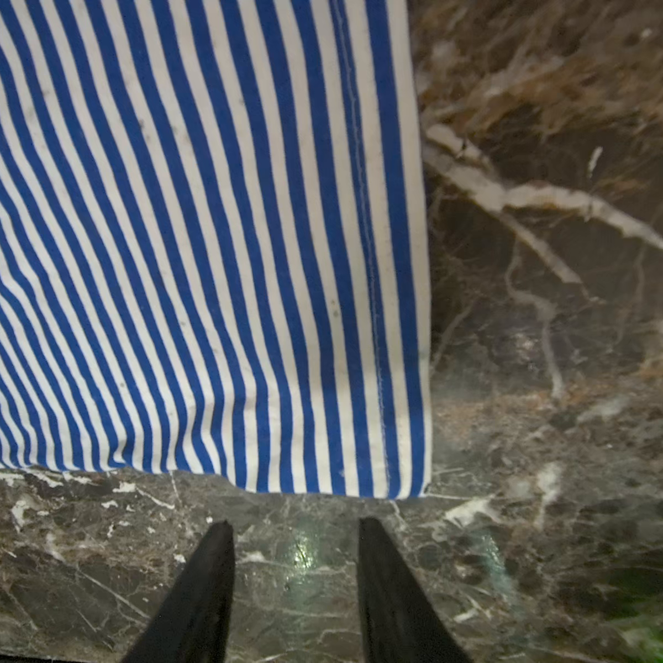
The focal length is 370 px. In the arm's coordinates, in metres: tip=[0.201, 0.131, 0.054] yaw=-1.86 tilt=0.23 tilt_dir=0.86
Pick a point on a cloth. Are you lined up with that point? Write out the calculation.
Cloth: at (99, 256)
Where the gripper would land: (323, 429)
Offset right in the picture: about -0.081 m
Offset up in the picture: about 0.056 m
Picture right, in the arm's axes = (cos(yaw), sin(yaw)) = (cos(-1.86), sin(-1.86)) = (-0.285, -0.958)
Picture up, in the arm's axes = (-sin(yaw), cos(yaw)) = (0.958, -0.285)
Move = offset right * picture right + offset up * picture up = -0.081 * (-0.285, -0.958) + 0.056 * (0.958, -0.285) = (0.077, 0.062) m
New position = tip + move = (0.201, 0.131) + (0.077, 0.062) = (0.278, 0.193) m
Distance to move = sqrt(0.077^2 + 0.062^2) = 0.099 m
Lined up (within 0.02 m)? 0.099 >= 0.02, so no
